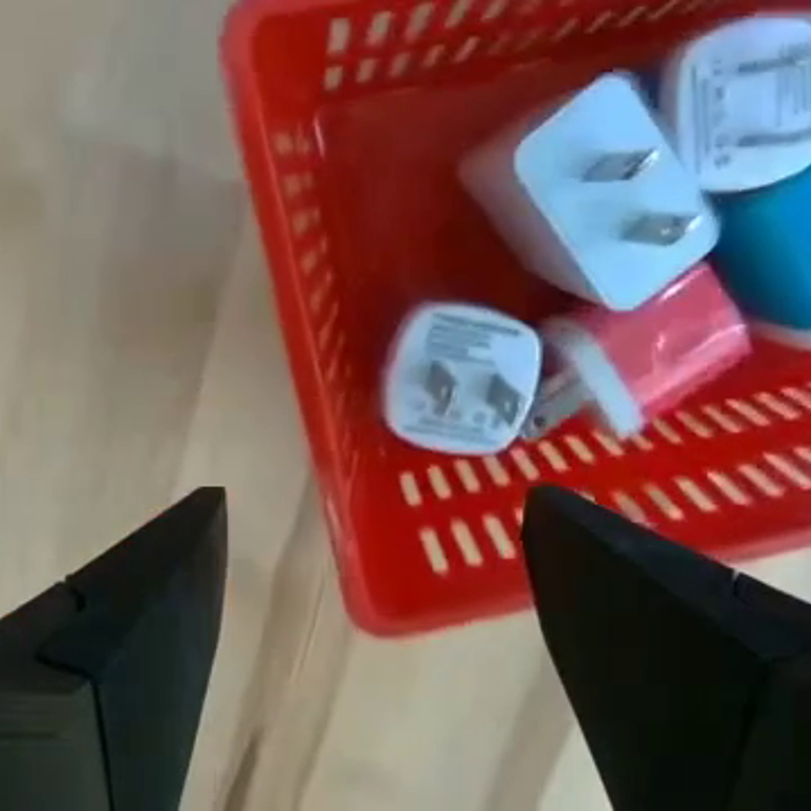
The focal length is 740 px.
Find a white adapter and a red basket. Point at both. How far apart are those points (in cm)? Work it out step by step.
White adapter: at (582, 183), depth ≈ 13.4 cm
Red basket: at (807, 453), depth ≈ 15.9 cm
Gap in the image plane ≈ 7.8 cm
Depth gap = 15.9 - 13.4 = 2.5 cm
Distance = √(gap in the image plane² + depth gap²) = √(7.8² + 2.5²) = 8.2 cm
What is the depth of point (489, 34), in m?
0.145
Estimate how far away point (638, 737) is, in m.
0.076
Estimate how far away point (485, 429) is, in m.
0.154
